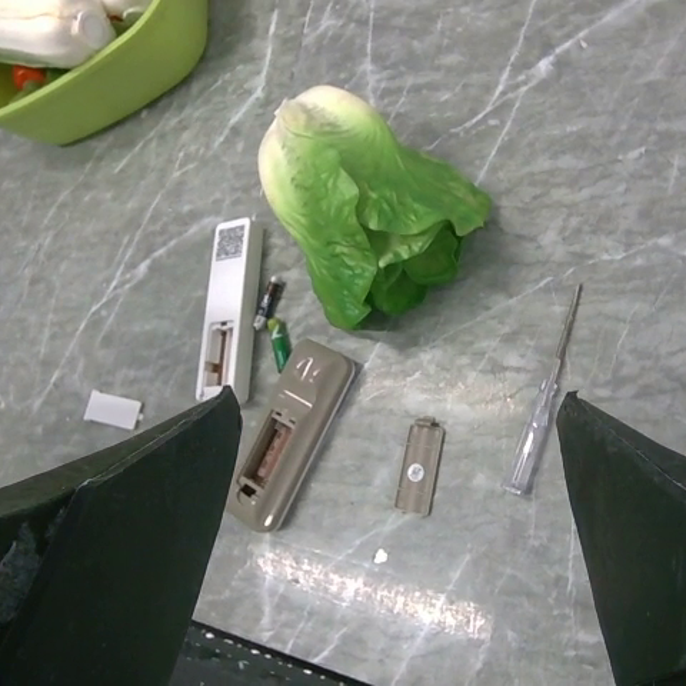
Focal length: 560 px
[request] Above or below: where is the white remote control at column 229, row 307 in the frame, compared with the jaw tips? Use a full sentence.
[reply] In the frame, the white remote control at column 229, row 307 is above the jaw tips.
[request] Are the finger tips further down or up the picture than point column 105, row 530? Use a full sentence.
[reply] The finger tips are further up in the picture.
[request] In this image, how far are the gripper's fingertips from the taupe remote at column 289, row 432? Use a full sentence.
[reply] The taupe remote at column 289, row 432 lies roughly 25.3 cm from the fingertips.
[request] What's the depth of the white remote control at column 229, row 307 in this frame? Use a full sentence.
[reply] Relative to the camera, the white remote control at column 229, row 307 sits at a depth of 43.1 cm.
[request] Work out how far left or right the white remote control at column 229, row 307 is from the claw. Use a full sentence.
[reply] Relative to the jaws, the side-to-side position of the white remote control at column 229, row 307 is 14.0 cm to the left.
